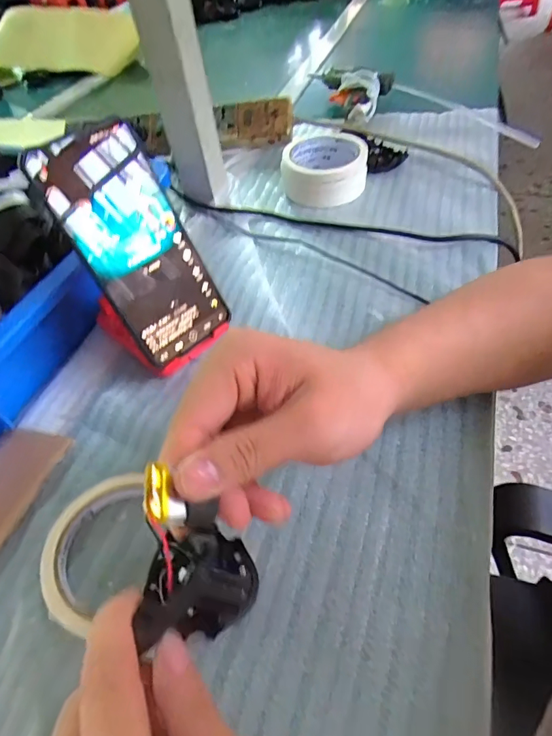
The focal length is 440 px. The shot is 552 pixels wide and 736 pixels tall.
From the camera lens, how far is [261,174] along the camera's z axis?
0.571m

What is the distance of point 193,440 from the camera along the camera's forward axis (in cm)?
17.4

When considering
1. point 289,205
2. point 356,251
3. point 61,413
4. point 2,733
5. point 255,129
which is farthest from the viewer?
point 255,129

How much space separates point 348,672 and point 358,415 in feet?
0.456

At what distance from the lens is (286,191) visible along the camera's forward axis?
0.539 m

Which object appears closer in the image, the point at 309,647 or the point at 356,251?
the point at 309,647

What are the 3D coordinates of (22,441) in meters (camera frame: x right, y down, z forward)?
(-0.189, 0.055, 0.330)

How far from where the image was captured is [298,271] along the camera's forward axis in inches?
17.06

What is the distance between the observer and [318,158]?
547mm

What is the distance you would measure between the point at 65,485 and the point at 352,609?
204 millimetres

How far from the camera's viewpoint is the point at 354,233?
0.455 metres

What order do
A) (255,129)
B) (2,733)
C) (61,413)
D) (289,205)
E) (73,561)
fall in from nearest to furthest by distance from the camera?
(2,733) < (73,561) < (61,413) < (289,205) < (255,129)

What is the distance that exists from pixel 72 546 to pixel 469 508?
249mm

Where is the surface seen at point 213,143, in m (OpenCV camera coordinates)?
(-0.070, -0.251, 0.493)

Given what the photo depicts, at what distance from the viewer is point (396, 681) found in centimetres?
22.0

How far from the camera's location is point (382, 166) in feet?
1.772

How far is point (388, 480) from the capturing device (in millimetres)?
287

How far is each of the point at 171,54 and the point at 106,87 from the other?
0.661 meters

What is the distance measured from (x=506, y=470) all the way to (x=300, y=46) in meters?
1.331

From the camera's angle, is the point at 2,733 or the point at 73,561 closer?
the point at 2,733

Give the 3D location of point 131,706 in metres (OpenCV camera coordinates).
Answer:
(-0.048, 0.111, 0.145)

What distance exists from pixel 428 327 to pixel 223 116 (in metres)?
0.488

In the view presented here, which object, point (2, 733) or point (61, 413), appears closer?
point (2, 733)
